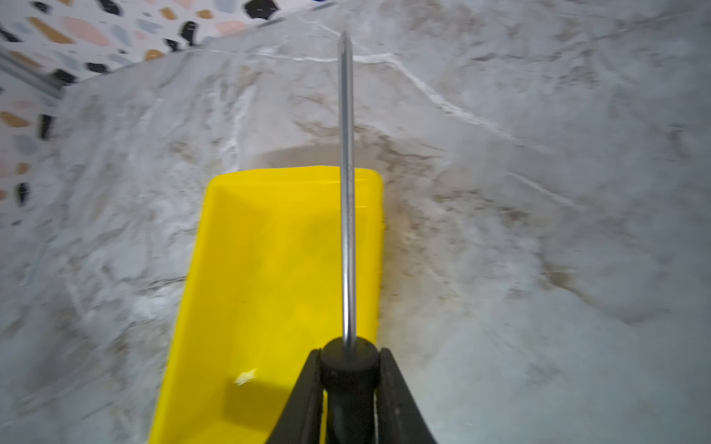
1. Are the camera and point (286,47) separated by more than 21cm? True or false?
True.
2. How much is the distance from point (286,47) to point (62,278) in cm?
48.2cm.
3. Is point (62,278) more remote from the camera than point (108,387)? True or false?
True.
